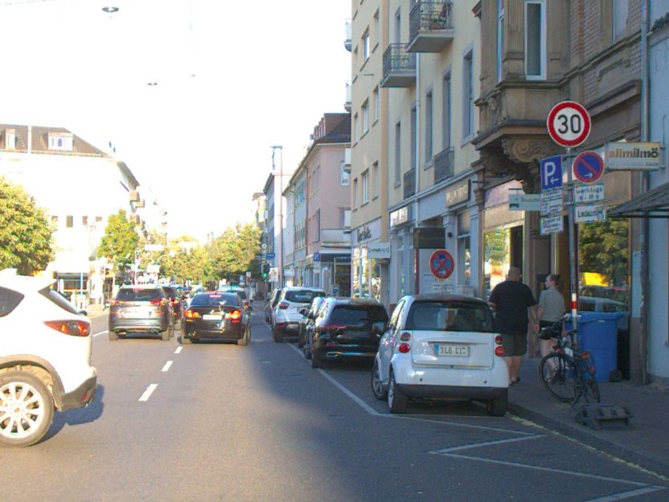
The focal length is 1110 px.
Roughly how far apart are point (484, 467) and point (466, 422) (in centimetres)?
384

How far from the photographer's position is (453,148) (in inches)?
1284

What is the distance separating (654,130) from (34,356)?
1047 centimetres

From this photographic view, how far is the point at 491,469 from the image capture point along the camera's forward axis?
33.9ft

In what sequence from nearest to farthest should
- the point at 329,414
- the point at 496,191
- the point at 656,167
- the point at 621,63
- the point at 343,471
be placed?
the point at 343,471 → the point at 329,414 → the point at 656,167 → the point at 621,63 → the point at 496,191

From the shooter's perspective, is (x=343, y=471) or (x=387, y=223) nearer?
(x=343, y=471)

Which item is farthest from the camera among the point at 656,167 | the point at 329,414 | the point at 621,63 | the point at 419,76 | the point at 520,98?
the point at 419,76

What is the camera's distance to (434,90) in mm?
35674

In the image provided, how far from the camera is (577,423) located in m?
13.3

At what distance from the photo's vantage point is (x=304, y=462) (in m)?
10.5

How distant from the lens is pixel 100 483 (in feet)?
29.3

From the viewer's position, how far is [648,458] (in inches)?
429

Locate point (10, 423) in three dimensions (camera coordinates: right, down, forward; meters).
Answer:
(-3.20, 1.62, 10.78)

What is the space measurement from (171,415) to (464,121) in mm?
18716

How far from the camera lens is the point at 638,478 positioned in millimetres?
10116

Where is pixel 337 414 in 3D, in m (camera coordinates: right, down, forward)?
(0.03, 2.08, 14.84)

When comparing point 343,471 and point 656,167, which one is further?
point 656,167

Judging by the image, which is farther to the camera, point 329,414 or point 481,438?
point 329,414

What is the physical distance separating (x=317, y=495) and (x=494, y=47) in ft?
55.1

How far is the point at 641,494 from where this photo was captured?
30.2 feet

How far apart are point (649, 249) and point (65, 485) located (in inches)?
445

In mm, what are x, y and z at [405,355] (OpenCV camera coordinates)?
(940, 1328, 14898)

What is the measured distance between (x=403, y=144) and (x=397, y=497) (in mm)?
33671
